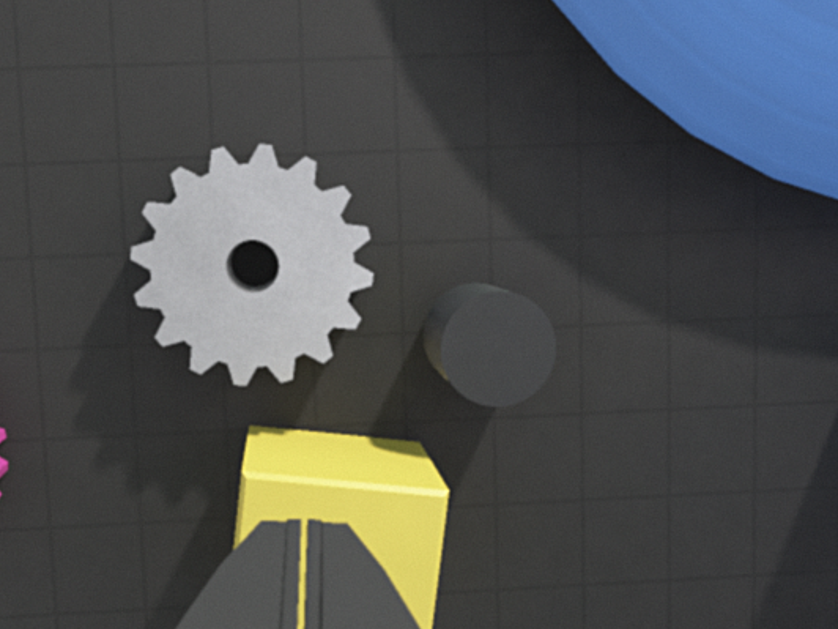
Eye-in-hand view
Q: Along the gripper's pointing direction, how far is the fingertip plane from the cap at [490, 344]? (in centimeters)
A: 7.4
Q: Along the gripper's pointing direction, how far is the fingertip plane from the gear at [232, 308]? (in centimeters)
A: 8.0
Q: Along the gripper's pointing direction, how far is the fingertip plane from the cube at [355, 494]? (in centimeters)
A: 5.1
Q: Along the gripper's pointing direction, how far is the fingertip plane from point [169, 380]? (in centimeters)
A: 9.1
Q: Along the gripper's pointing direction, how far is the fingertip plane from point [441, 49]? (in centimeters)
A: 11.2
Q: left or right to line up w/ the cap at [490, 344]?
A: right
